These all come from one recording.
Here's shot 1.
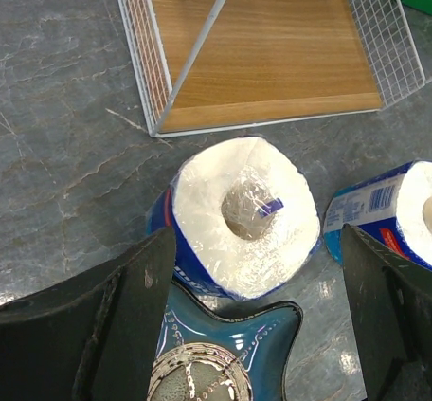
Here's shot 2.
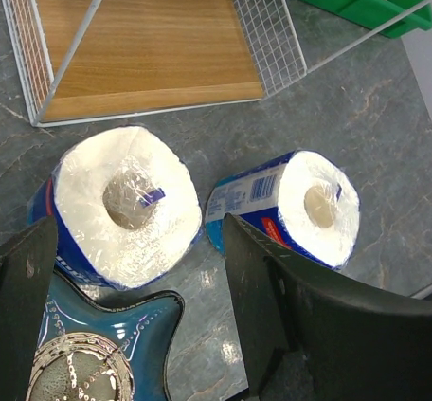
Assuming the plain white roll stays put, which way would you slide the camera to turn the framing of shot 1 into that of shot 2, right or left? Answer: Right
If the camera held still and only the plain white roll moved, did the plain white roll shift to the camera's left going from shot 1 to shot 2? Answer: Yes
